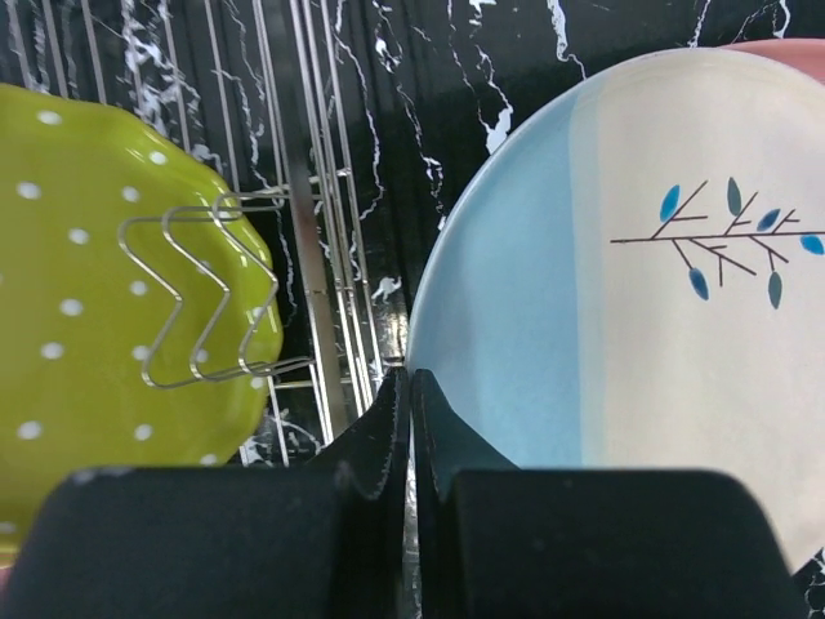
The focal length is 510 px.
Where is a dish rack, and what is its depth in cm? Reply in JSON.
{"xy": [348, 321], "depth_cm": 29.7}
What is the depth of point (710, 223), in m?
0.178
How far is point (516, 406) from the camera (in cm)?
17.4
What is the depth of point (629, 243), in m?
0.177
